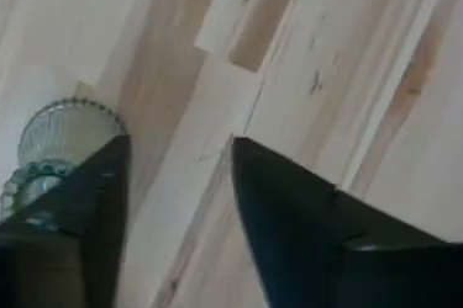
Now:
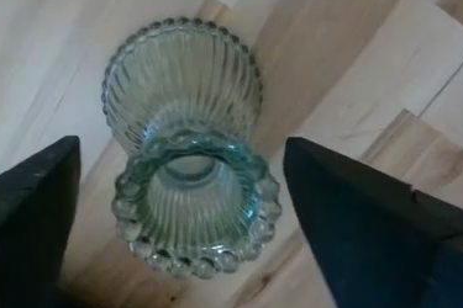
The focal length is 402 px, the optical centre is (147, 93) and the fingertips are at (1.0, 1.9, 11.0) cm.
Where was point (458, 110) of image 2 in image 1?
[266, 128]
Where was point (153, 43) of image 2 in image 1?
[46, 119]
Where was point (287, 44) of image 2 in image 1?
[138, 105]
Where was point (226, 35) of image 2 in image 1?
[95, 106]
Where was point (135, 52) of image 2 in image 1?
[35, 127]
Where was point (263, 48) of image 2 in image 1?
[123, 111]
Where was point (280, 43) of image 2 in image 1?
[134, 105]
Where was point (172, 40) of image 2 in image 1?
[58, 115]
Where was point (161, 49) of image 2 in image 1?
[52, 123]
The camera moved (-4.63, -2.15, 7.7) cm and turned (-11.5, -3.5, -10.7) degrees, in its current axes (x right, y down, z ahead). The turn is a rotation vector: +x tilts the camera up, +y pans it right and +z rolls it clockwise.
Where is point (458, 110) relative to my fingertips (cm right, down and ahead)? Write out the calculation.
Same point in image 1: (266, 128)
Lens distortion: small
Corrected for the turn = (266, 128) rotated by (11.5, 3.5, 10.7) degrees = (292, 72)
Parallax in x = 292 - 458 = -166 px
Pixels from centre = 292 - 147 = 145 px
Depth = (focal length · move right - pixels from centre · move ahead) / parallax = (402 · (-4.63) - 145 · 7.7) / (-166) = (-1861.26 - 1116.5) / (-166) = -2977.76 / (-166) = 17.9 cm
Right of the camera ≈ 14.1 cm
Down from the camera ≈ 0.7 cm
From the fingertips = (right, down, depth) - fingertips = (14.1, 0.7, 17.9) - (1.0, 1.9, 11.0) = (13.1, -1.2, 6.9) cm
Between the fingers? no
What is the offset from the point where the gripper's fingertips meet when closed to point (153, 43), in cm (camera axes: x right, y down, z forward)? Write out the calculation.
Same point in image 1: (46, 119)
Lens distortion: small
Corrected for the turn = (46, 119) rotated by (11.5, 3.5, 10.7) degrees = (75, 22)
Parallax in x = 75 - 153 = -78 px
Pixels from centre = 75 - 147 = -72 px
Depth = (focal length · move right - pixels from centre · move ahead) / parallax = (402 · (-4.63) - (-72) · 7.7) / (-78) = (-1861.26 - (-554.4)) / (-78) = -1306.86 / (-78) = 16.8 cm
Right of the camera = (x - centre x) · depth / focal length = (153 - 147) · 16.8 / 402 = 0.3 cm
Down from the camera = (y - centre y) · depth / focal length = (43 - 93) · 16.8 / 402 = -2.1 cm
From the fingertips = (right, down, depth) - fingertips = (0.3, -2.1, 16.8) - (1.0, 1.9, 11.0) = (-0.7, -4.0, 5.8) cm
Between the fingers? no
